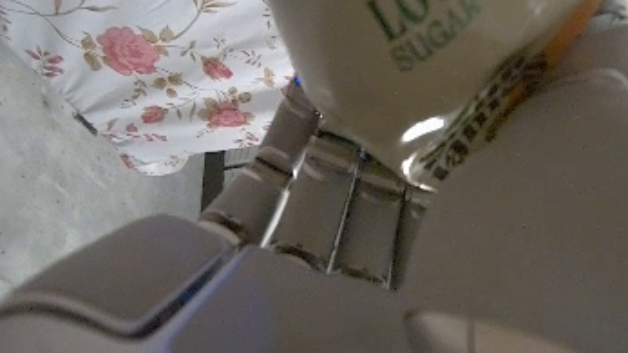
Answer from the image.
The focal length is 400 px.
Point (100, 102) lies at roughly 73 cm from the camera.
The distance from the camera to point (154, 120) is 76 cm.
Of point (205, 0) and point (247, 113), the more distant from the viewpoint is point (247, 113).
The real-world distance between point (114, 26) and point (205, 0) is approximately 14 cm.
